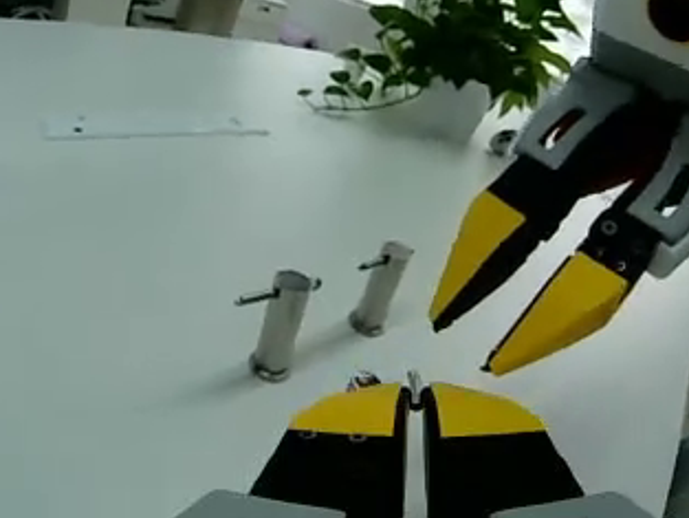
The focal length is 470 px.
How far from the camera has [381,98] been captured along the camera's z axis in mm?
871

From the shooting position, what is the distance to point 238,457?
8.27 inches

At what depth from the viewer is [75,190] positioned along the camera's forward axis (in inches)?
13.49

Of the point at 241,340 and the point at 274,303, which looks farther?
the point at 241,340

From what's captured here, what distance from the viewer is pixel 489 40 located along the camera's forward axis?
723 millimetres

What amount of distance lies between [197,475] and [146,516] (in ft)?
0.114

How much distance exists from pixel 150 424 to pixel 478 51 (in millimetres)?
758

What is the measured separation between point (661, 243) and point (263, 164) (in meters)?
0.438

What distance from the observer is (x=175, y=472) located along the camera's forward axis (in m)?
0.191

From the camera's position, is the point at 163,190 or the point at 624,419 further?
the point at 163,190

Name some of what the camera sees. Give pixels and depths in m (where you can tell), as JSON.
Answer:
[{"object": "potted plant", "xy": [465, 40], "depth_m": 0.733}, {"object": "thin cotter pin", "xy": [414, 382]}]

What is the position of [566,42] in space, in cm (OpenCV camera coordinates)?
(119.1, -114.4, 209.5)

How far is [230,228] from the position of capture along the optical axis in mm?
379

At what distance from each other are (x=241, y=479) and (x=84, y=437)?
77mm

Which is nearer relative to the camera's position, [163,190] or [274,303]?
[274,303]

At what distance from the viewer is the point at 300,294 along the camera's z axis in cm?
23.3

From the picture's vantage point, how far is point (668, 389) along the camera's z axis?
0.340 metres

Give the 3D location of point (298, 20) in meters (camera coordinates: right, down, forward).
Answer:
(-0.444, -2.002, 3.587)
